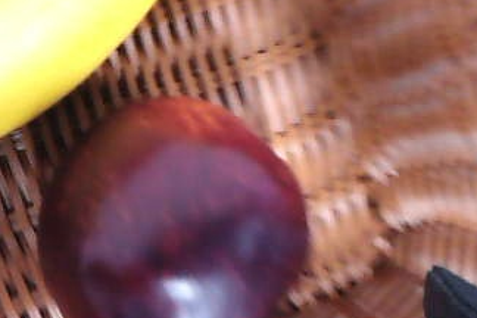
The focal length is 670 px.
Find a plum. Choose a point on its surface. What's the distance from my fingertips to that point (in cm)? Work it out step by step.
Where the fingertips would meet: pixel (203, 289), depth ≈ 12.3 cm
Plum: pixel (177, 239), depth ≈ 13.1 cm
Ahead = object depth - fingertip depth = 13.1 - 12.3 = 0.8 cm
Right of the fingertips ≈ -0.5 cm
Down from the fingertips ≈ -0.8 cm
Straight-line distance = √(ahead² + right² + down²) = √(0.8² + (-0.5)² + (-0.8)²) = 1.2 cm
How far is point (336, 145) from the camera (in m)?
0.20
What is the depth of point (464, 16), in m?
0.15
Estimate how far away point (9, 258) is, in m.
0.19
